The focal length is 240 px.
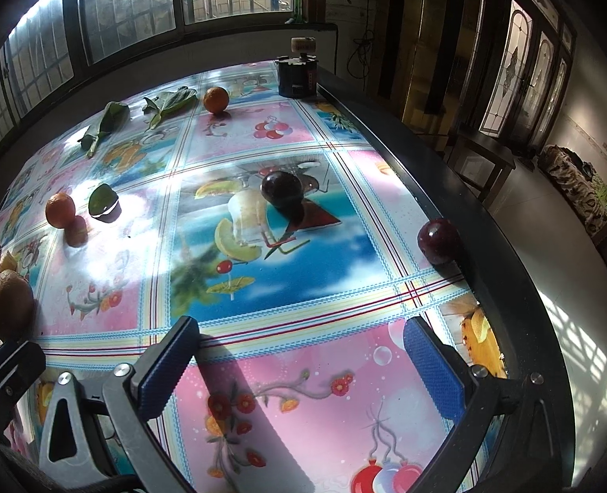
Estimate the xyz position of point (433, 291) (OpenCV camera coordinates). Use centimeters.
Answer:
(7.2, 2.5, 11.9)

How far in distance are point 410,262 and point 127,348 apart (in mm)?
166

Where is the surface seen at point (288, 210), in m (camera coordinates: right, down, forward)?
(-0.009, -0.023, 0.153)

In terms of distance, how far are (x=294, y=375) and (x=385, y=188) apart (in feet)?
0.46

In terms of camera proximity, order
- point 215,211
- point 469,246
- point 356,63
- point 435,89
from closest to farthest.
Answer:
1. point 469,246
2. point 215,211
3. point 435,89
4. point 356,63

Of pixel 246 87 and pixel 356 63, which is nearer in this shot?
pixel 246 87

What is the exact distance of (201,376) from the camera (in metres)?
0.09

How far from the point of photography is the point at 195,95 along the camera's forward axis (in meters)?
0.30

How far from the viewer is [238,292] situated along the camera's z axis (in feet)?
0.39

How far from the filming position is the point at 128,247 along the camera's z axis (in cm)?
13.6

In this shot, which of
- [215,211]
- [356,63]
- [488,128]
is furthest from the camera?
[488,128]

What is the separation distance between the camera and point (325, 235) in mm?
142

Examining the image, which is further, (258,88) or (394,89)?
(394,89)

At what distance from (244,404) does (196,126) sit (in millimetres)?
279

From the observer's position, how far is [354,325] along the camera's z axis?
0.358 feet

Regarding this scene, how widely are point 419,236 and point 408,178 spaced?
6.4 centimetres

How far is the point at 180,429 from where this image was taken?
0.247ft

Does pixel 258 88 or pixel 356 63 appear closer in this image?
pixel 258 88

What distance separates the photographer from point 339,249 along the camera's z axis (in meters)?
0.14

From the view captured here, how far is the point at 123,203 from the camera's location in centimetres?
16.2

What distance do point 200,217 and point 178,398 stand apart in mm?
112

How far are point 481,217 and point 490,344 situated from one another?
0.10m

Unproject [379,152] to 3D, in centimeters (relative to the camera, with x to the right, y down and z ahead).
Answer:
(6.9, -8.4, 19.8)
